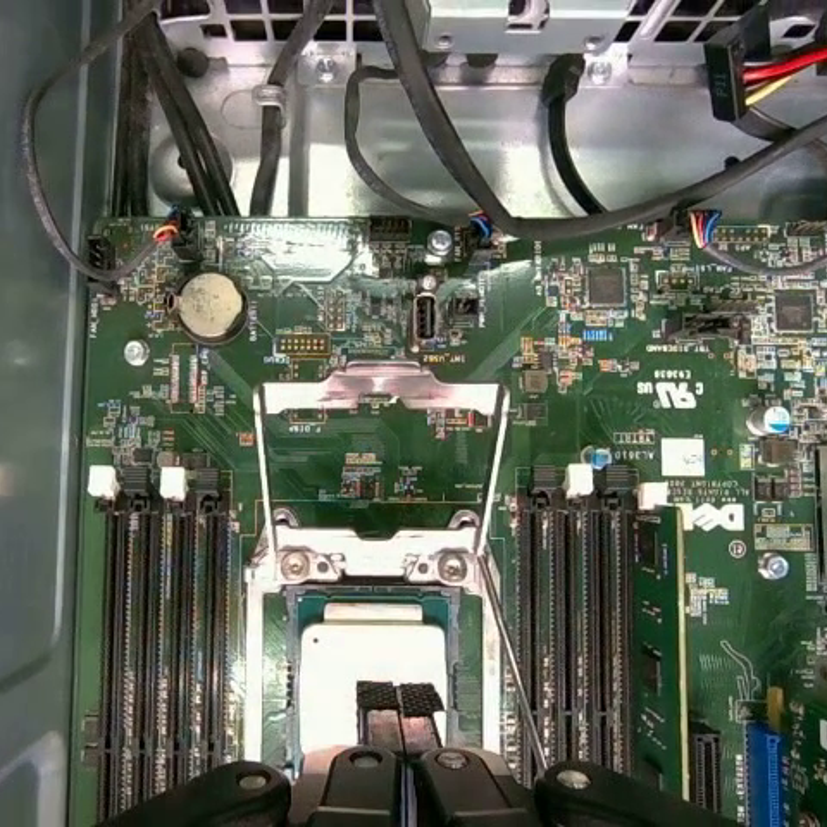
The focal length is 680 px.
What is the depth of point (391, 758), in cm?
10.7
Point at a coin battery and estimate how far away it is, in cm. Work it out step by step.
Pixel: (209, 307)
Edge pixels: (211, 273), (211, 343)
Size in the image = 343 − 273 = 70 px
Real size ≈ 2.2 cm
Depth = focal length × real size ÷ size in the image = 680 × 2.2 ÷ 70 = 21.4 cm
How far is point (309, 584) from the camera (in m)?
0.201
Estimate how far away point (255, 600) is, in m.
0.204
